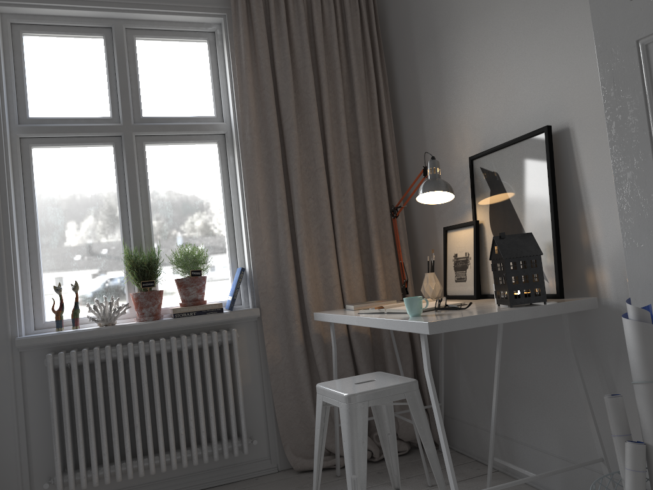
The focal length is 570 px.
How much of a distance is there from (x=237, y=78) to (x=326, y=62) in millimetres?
514

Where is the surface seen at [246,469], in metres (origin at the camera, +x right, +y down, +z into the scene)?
(-0.39, 1.12, 2.78)

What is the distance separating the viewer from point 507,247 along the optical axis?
1.87 metres

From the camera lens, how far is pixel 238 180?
9.69 feet

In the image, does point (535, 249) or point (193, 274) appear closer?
point (535, 249)

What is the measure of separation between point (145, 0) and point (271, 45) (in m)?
0.66

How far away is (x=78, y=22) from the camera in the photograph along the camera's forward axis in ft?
9.16

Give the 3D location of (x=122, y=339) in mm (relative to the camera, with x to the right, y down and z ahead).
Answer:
(-960, 456, 2665)

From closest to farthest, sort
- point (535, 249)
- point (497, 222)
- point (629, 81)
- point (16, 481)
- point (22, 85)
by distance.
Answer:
point (629, 81)
point (535, 249)
point (497, 222)
point (16, 481)
point (22, 85)

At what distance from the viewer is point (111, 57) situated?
2856 millimetres

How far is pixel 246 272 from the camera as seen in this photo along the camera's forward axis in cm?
295

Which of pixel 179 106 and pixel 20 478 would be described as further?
pixel 179 106

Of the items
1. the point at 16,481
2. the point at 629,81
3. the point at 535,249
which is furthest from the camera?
the point at 16,481

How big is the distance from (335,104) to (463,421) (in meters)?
1.75

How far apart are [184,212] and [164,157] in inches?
11.8

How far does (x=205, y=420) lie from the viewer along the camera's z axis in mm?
2757

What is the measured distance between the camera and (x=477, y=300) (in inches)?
92.0

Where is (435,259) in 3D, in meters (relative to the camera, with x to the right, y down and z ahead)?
(0.56, 0.08, 2.91)

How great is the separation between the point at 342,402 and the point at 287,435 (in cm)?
95

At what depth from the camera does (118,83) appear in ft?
9.29

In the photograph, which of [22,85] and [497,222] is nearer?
[497,222]

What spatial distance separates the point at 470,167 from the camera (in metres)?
2.46

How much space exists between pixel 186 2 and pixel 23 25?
0.78 metres
